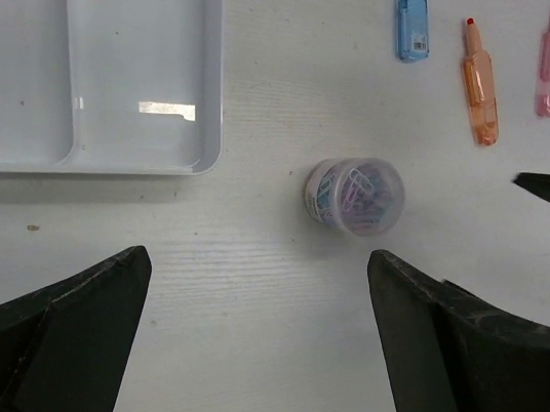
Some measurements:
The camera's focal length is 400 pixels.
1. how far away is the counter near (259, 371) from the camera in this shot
The counter near (259, 371) sits about 0.332m away.
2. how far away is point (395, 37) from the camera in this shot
0.344m, roughly.
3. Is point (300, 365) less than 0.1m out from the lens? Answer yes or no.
no
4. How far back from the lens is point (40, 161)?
Roughly 0.253m from the viewpoint.
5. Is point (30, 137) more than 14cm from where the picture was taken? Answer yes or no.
yes
